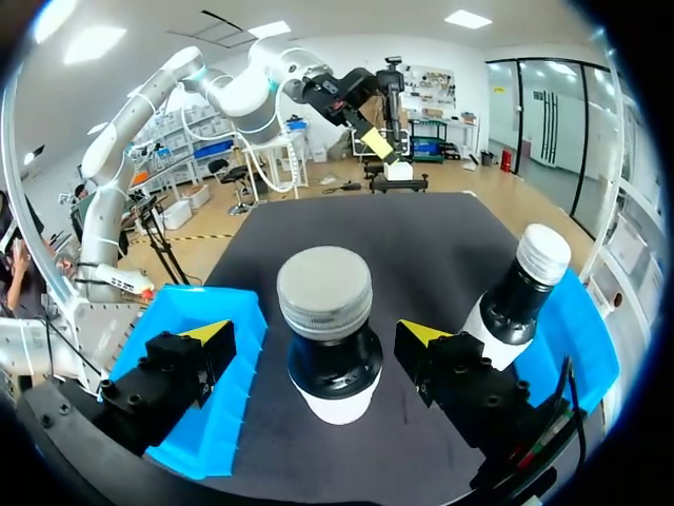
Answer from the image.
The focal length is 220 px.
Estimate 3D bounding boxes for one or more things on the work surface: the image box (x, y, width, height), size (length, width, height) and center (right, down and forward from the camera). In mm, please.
- black bottle: [277, 247, 105, 178], [49, 48, 197], [1, 93, 139] mm

